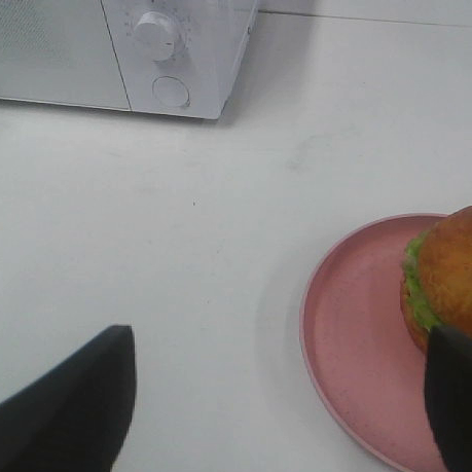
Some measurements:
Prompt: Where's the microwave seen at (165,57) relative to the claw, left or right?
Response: left

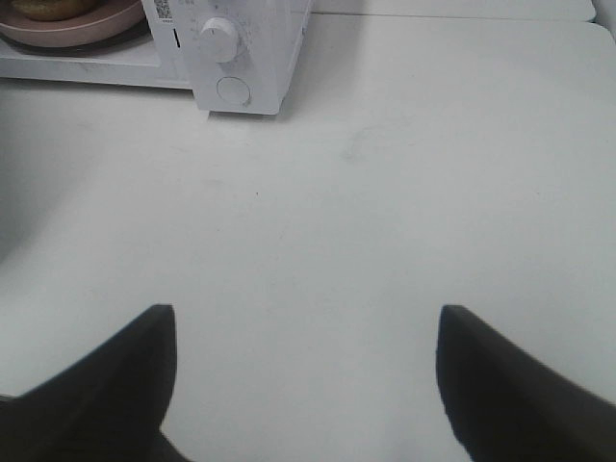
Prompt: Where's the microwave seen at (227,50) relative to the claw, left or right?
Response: left

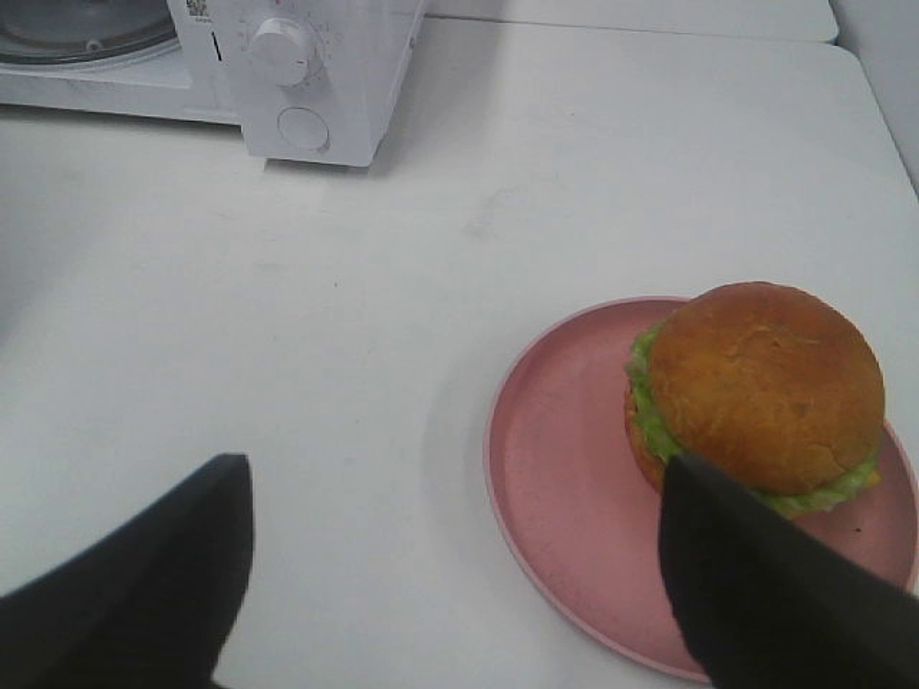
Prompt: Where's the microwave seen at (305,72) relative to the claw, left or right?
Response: left

